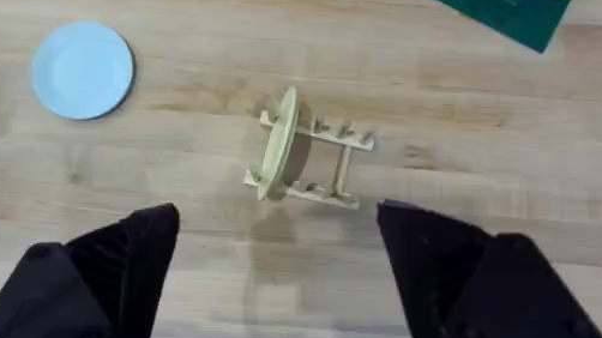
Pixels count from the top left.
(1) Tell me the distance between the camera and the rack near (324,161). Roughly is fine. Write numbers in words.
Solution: forty-nine centimetres
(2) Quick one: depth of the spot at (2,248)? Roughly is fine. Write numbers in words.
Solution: forty-six centimetres
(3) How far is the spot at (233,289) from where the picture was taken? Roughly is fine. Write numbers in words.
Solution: forty-seven centimetres
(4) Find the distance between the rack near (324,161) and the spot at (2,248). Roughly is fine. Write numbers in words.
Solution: thirty-seven centimetres
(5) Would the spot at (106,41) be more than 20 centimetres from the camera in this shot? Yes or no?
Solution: yes
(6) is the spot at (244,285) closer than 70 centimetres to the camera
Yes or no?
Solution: yes
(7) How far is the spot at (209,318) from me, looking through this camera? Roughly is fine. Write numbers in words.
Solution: forty-six centimetres
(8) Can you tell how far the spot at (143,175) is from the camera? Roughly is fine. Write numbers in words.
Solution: forty-eight centimetres
